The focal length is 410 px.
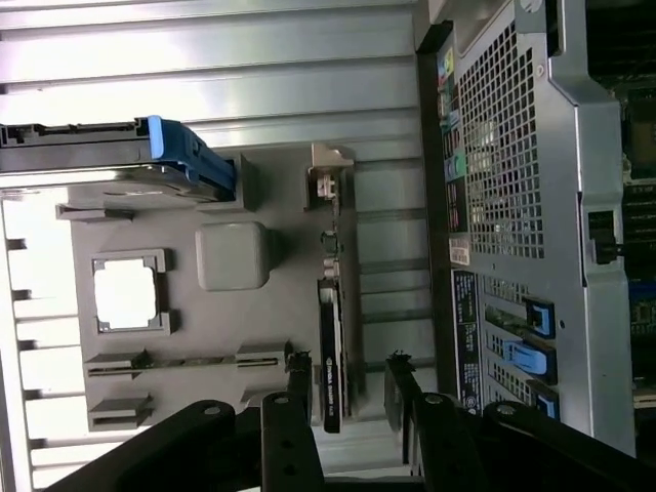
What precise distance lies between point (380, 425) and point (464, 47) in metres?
0.279

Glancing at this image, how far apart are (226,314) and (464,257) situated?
0.595 feet

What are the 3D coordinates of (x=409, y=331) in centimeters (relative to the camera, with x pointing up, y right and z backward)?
(-6.4, 6.5, -32.0)

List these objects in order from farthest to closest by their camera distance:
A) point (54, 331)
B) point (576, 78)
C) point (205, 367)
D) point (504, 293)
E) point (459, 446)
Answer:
point (54, 331) → point (205, 367) → point (504, 293) → point (576, 78) → point (459, 446)

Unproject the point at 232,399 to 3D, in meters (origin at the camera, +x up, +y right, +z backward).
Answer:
(-0.115, -0.074, -0.313)

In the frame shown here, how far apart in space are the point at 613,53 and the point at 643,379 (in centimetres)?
25.0

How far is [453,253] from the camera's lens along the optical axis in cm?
29.7

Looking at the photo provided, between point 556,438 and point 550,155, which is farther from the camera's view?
point 550,155

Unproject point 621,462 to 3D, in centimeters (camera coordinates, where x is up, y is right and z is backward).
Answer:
(-4.2, 5.8, -7.8)

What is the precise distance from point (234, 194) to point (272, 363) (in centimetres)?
12.3

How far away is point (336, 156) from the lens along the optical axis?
19.0cm

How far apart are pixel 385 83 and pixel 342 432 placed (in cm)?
27.7

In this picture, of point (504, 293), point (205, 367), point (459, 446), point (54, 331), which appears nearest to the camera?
point (459, 446)

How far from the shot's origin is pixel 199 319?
0.311 metres

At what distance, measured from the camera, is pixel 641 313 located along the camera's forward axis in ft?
1.010

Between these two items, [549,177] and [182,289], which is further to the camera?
[182,289]

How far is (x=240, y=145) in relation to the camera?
1.031 feet

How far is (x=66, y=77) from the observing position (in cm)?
31.3

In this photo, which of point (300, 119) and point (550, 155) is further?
point (300, 119)

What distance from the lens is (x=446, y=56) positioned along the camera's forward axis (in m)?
0.279

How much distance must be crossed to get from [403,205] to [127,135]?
0.687 feet

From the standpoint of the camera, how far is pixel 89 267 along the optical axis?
1.000 ft

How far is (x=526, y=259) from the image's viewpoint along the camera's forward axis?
195 mm
